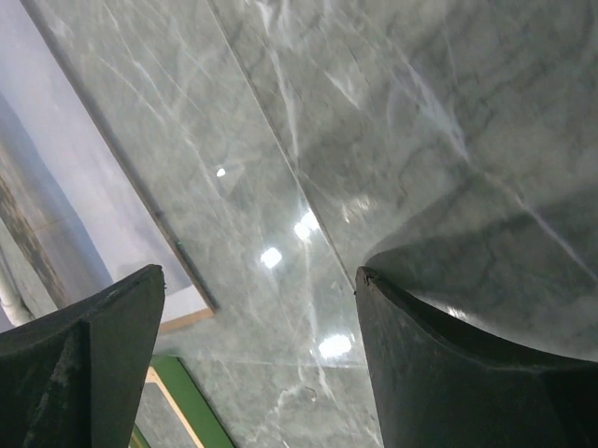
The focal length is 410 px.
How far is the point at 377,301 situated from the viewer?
120mm

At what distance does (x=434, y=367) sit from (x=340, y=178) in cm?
7.7

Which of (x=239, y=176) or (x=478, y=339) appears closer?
(x=478, y=339)

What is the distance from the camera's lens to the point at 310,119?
0.138 m

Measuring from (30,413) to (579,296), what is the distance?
0.126 meters

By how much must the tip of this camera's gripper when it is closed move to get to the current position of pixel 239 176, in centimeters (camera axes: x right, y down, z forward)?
(-1.1, -3.8, 2.5)

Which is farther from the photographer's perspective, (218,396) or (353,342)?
(218,396)

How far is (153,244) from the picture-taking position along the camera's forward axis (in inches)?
10.00

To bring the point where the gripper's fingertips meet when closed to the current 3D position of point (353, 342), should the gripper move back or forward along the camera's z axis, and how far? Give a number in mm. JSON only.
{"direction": "forward", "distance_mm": 26}

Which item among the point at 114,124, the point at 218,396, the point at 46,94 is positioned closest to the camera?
the point at 114,124

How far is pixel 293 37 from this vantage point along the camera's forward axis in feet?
0.419

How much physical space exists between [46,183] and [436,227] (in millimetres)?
334

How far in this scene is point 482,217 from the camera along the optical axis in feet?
0.380

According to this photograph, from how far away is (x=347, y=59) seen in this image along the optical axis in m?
0.120

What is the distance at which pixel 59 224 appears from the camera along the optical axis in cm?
35.9

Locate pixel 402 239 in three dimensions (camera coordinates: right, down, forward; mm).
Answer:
(34, 5, 136)

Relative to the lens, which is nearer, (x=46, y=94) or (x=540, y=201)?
(x=540, y=201)

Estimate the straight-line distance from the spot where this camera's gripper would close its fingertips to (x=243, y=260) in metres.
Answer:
0.054

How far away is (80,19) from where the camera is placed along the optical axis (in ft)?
0.656

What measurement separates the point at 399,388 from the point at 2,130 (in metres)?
0.412

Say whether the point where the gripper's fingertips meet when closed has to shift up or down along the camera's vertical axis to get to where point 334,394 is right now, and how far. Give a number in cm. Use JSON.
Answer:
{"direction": "down", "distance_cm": 6.6}

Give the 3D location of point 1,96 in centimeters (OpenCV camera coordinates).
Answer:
(-24.6, -10.6, 31.7)

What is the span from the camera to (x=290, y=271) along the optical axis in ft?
0.594

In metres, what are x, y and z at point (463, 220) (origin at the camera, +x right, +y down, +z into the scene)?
(0.047, -0.001, 0.120)

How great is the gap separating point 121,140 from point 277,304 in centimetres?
13.0

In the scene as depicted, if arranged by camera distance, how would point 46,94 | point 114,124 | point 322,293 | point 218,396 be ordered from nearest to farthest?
point 322,293 < point 114,124 < point 46,94 < point 218,396

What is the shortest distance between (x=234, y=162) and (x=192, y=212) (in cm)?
5.3
